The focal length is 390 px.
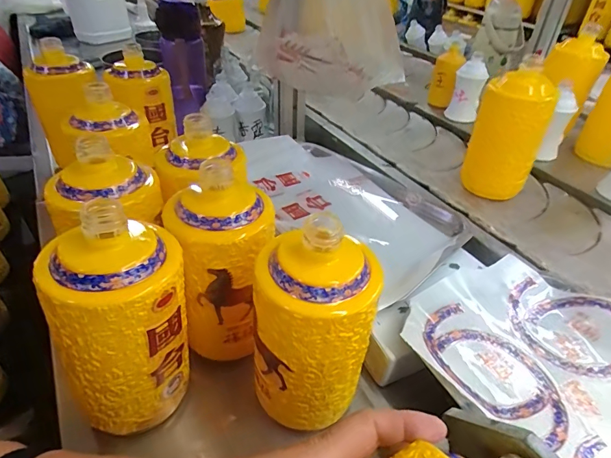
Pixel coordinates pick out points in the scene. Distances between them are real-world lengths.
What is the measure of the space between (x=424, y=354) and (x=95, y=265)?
25.3cm

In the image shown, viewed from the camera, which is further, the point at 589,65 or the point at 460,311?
the point at 589,65

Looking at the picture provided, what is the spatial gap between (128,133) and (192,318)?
0.689 feet

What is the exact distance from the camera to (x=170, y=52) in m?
0.615

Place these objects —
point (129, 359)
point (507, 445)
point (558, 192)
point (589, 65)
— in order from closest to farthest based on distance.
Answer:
point (507, 445)
point (129, 359)
point (558, 192)
point (589, 65)

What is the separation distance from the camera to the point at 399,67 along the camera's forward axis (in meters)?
0.537

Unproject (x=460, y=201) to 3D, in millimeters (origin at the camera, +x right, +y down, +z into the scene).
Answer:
(220, -39, 558)

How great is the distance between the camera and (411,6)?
3.842ft

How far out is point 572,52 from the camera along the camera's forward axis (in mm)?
640

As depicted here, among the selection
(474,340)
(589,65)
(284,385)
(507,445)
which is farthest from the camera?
(589,65)

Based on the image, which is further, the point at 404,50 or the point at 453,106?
the point at 404,50

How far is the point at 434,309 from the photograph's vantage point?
366 mm

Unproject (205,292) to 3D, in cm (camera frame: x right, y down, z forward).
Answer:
(-7.9, 5.0, 30.9)

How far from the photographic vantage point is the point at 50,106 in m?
0.558

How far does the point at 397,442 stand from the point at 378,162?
0.468 m

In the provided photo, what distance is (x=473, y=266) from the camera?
1.377 feet

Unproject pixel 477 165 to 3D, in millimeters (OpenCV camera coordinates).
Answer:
(249, -92, 566)

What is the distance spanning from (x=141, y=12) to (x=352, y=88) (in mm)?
856

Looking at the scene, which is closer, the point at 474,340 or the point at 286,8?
the point at 474,340

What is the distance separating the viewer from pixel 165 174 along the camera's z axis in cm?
36.4

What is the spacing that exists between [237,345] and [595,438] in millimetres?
289

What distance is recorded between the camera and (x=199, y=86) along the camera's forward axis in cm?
71.4

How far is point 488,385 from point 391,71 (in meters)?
0.406
